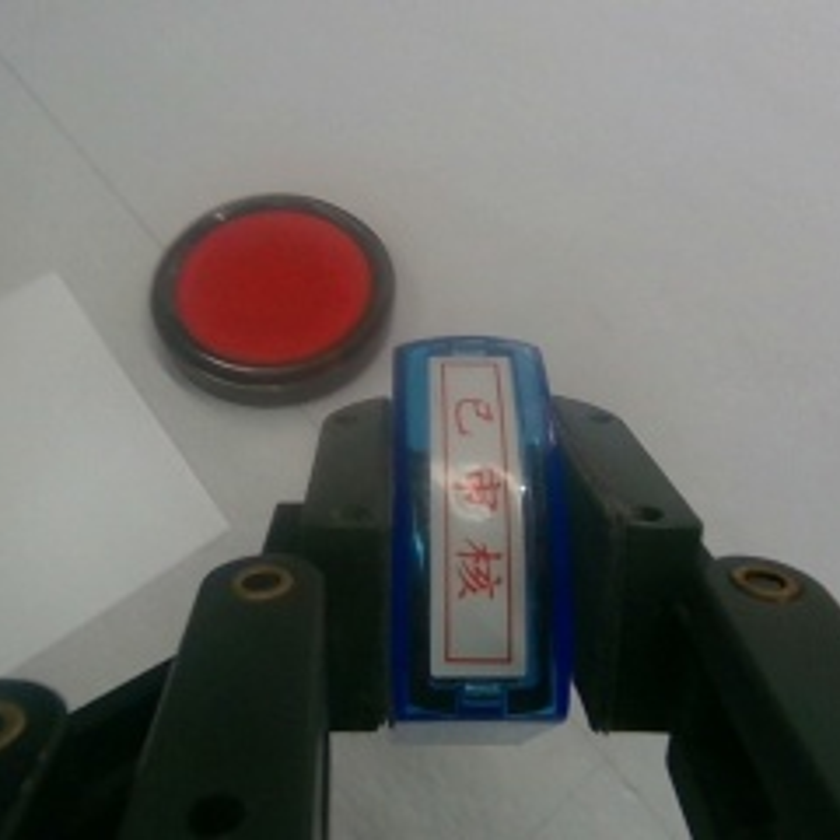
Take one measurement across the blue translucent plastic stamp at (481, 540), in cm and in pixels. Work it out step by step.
True size ≈ 4.7 cm
Opposite edges: (481, 341), (481, 719)
Size in the image = 719 - 341 = 378 px
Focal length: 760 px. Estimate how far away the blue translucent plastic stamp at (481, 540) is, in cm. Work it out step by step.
Distance = focal length · true size / size in the image = 760 · 4.7 / 378 = 9.4 cm
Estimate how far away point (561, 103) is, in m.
0.273
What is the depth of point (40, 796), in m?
0.052
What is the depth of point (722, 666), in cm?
6.4
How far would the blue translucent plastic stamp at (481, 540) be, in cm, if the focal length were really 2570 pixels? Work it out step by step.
Distance = focal length · true size / size in the image = 2570 · 4.7 / 378 = 32.0 cm
